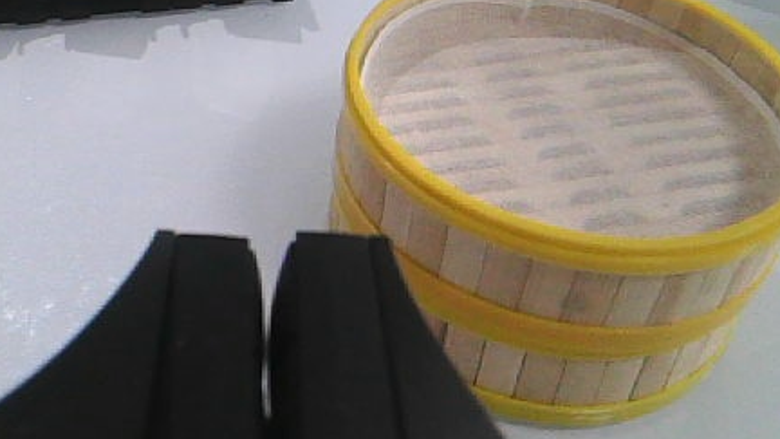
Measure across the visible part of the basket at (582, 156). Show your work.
Real size: about 20.3 cm
Edges: (345, 64), (751, 292)
Size in pixels = sqrt((751 - 345)^2 + (292 - 64)^2) = 466 px
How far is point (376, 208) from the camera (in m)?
0.419
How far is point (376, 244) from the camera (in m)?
0.113
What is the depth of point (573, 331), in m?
0.383
